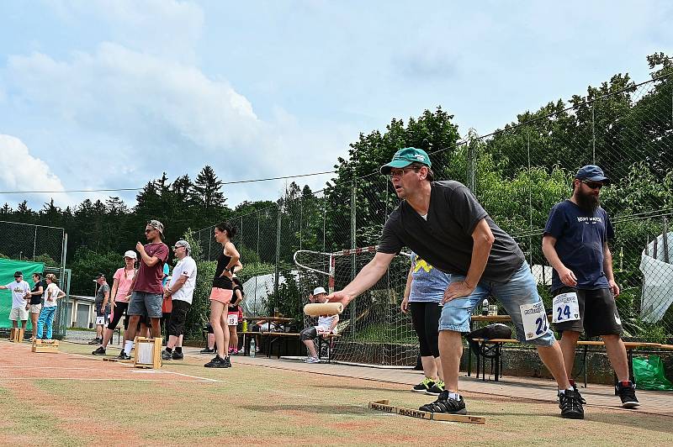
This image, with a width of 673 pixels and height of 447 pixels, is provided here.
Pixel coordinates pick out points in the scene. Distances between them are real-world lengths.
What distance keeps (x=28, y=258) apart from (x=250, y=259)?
9.78 metres

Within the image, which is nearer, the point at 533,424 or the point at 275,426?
the point at 275,426

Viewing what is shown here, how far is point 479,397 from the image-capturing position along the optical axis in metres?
7.11

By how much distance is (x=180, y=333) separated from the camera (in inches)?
501

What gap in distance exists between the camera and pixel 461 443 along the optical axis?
370cm

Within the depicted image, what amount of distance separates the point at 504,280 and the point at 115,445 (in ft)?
9.41

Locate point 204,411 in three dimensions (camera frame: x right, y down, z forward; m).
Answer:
(-0.79, 1.13, 4.60)

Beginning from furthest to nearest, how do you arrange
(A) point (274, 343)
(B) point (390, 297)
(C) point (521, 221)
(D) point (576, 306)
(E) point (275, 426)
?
(A) point (274, 343), (B) point (390, 297), (C) point (521, 221), (D) point (576, 306), (E) point (275, 426)

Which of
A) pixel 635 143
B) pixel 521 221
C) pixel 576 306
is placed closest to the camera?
pixel 576 306

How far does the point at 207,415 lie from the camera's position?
172 inches

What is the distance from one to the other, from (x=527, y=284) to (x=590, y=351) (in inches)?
237

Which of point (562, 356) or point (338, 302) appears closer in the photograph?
point (338, 302)

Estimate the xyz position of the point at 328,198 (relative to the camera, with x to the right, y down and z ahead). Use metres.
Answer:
(-0.16, -0.51, 15.75)

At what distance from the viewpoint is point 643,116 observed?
9.19m

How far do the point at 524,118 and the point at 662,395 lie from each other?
4003 centimetres

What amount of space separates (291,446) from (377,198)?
35.9 ft

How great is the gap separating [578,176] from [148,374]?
4612 mm

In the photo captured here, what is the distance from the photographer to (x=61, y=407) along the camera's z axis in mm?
4492

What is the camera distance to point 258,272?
1898 centimetres

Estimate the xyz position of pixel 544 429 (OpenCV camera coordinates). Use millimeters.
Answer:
(1236, 1226, 4559)

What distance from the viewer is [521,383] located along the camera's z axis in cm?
1023

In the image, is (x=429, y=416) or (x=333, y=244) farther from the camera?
(x=333, y=244)

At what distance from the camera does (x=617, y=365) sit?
638 centimetres
